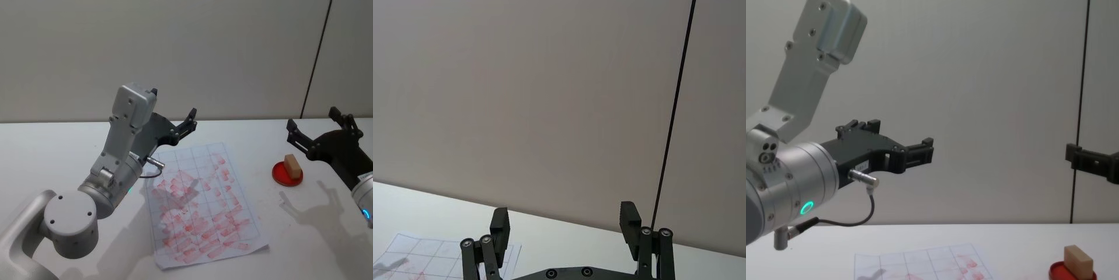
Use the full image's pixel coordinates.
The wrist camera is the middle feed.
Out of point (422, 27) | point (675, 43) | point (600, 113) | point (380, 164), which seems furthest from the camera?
point (380, 164)

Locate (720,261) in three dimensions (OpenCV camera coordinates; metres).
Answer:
(0.235, 0.177, 0.383)

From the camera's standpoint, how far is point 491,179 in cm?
49.4

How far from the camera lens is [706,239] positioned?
399 mm

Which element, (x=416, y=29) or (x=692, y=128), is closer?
(x=692, y=128)

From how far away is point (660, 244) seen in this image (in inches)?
5.27

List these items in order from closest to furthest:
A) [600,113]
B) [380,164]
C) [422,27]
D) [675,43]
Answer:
[675,43] < [600,113] < [422,27] < [380,164]

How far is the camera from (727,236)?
0.387 m

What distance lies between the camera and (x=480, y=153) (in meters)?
0.483

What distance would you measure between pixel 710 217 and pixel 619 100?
21.8 cm

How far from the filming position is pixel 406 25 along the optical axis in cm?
44.3

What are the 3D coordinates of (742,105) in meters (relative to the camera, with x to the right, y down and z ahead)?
(0.225, -0.043, 0.327)

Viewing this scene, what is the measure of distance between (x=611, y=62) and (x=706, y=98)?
12.9 cm

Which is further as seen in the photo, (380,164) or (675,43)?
(380,164)

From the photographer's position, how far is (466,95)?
0.452m

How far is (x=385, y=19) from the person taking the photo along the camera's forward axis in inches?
17.69

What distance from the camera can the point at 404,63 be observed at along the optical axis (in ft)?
1.548

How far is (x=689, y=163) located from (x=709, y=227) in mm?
108

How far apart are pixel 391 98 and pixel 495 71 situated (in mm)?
241

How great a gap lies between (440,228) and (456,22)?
333mm

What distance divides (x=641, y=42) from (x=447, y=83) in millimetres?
321

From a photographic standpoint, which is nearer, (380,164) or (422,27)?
(422,27)

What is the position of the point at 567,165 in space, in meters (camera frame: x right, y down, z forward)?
(0.013, 0.041, 0.434)
